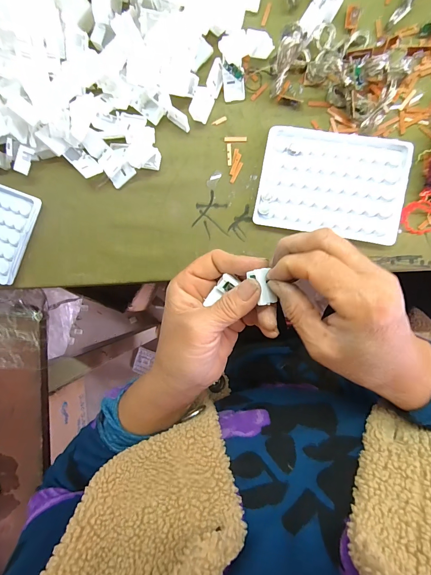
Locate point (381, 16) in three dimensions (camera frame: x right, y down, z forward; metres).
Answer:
(0.155, -0.254, 0.278)

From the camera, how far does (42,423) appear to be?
36.2 centimetres

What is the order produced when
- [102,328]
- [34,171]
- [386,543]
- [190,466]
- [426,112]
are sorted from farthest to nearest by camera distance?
[102,328] > [34,171] > [426,112] > [190,466] > [386,543]

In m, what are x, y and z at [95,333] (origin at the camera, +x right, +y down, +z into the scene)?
(-0.461, 0.176, 1.142)

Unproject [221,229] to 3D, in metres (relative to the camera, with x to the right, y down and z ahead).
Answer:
(0.006, -0.057, 0.292)

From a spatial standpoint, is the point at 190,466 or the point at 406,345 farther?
the point at 190,466

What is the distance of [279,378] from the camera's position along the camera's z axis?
37.1cm

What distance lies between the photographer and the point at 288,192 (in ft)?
0.926

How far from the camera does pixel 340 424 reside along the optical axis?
0.245 meters

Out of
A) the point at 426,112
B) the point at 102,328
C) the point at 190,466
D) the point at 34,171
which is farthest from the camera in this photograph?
the point at 102,328

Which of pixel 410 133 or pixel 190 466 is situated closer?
pixel 190 466

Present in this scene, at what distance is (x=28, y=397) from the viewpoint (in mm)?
356

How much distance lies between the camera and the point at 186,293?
0.235m

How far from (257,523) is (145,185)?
29.6cm

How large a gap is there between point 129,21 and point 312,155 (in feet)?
0.682

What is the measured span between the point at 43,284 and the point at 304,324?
0.875 feet

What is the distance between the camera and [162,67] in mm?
276

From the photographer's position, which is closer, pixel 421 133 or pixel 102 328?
pixel 421 133

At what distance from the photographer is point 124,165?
0.946 ft

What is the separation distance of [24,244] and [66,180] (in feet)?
0.260

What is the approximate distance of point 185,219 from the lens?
0.967 ft

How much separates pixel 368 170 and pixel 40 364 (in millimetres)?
413

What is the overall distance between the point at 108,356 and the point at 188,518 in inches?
21.01
